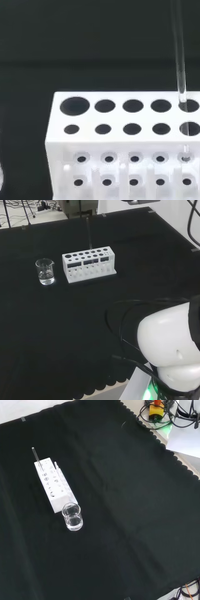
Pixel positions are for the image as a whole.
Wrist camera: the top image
The distance from the camera to the white test tube rack at (162, 157) is 57.6 centimeters.
The estimated distance from pixel (170, 43) to the white test tube rack at (162, 157) is 25.6 centimeters.
From the viewpoint of this photo, pixel (59, 9) is 86.3 centimeters away.
